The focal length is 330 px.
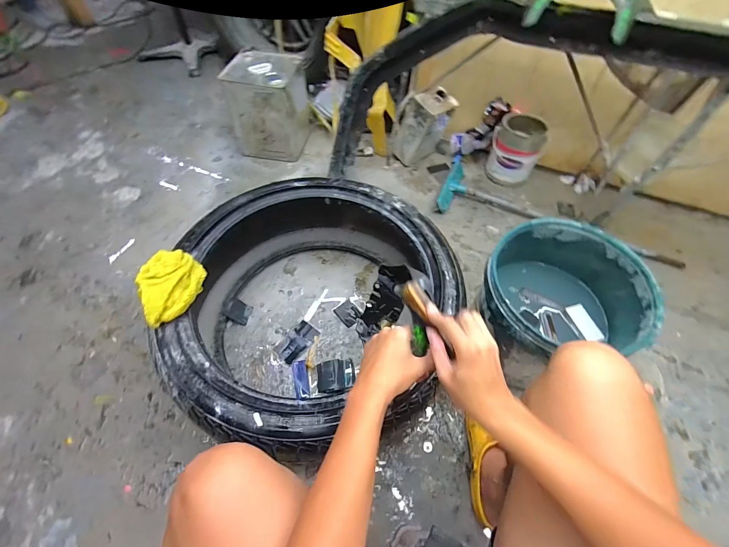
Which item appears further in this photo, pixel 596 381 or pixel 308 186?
pixel 308 186

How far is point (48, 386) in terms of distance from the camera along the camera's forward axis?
0.81 m

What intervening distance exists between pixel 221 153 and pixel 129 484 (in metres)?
1.16

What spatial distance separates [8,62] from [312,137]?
1.71 meters

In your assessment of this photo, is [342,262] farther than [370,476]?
Yes

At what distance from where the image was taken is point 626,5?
0.67 m

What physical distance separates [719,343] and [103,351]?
1703 mm

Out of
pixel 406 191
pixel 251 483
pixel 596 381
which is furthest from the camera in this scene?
pixel 406 191

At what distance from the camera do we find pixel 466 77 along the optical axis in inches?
48.20

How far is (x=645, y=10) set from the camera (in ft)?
2.33

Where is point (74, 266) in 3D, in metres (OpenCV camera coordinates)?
(-0.894, -0.021, 1.011)

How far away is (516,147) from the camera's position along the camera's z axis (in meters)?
1.21

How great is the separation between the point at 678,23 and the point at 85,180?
1.81m

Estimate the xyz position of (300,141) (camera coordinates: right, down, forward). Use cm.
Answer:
(-24.6, -51.0, 126.3)

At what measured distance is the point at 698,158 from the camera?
1.14m

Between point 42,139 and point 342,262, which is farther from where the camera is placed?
point 42,139

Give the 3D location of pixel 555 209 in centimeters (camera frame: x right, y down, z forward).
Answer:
(69.9, -23.4, 120.0)

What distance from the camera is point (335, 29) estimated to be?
3.953ft

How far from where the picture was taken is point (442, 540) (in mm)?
494

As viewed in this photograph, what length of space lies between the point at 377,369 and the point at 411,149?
1080mm

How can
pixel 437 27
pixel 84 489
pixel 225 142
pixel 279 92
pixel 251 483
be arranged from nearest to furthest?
1. pixel 251 483
2. pixel 84 489
3. pixel 437 27
4. pixel 279 92
5. pixel 225 142

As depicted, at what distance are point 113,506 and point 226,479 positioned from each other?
57.8 cm

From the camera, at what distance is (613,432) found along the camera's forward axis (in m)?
0.36
